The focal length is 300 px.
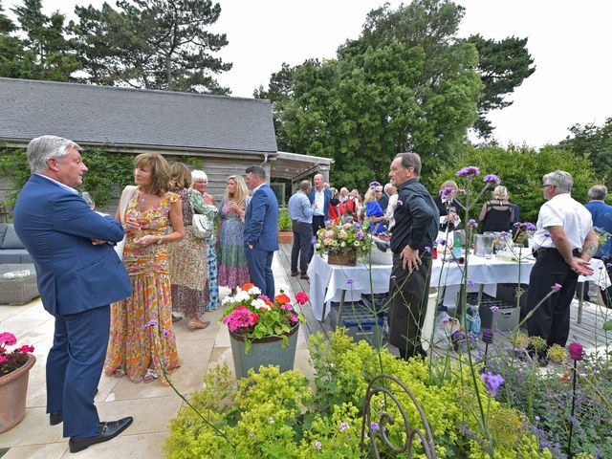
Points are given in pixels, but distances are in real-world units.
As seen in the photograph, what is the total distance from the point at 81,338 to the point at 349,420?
159 cm

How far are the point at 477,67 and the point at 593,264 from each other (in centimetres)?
2807

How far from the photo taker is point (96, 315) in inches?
70.7

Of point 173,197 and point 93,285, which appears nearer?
point 93,285

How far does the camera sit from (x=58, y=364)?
194 cm

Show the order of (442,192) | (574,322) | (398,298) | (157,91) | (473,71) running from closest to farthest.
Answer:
(442,192)
(398,298)
(574,322)
(157,91)
(473,71)

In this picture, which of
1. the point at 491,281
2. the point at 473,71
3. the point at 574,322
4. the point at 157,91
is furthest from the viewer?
the point at 473,71

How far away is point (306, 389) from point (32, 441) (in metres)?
1.83

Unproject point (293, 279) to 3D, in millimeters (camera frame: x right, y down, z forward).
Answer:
(-245, 952, 5633)

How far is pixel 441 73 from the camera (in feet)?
65.6

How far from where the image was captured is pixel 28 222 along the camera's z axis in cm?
157

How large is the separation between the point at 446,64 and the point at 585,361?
881 inches

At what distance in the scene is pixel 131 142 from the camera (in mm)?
9000

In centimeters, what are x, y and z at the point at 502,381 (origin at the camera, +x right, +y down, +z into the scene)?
(62, 48, 94)

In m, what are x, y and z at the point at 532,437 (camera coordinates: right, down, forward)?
(0.96, 0.89, 1.27)

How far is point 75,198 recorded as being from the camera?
1.64 metres

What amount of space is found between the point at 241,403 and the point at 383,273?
75.3 inches

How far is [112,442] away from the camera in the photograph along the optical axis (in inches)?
75.2

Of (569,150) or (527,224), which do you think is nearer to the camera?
(527,224)

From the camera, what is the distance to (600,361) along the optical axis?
2070 mm

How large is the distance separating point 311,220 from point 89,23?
28.0 meters

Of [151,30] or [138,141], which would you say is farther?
[151,30]

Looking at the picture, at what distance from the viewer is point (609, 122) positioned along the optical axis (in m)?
21.0
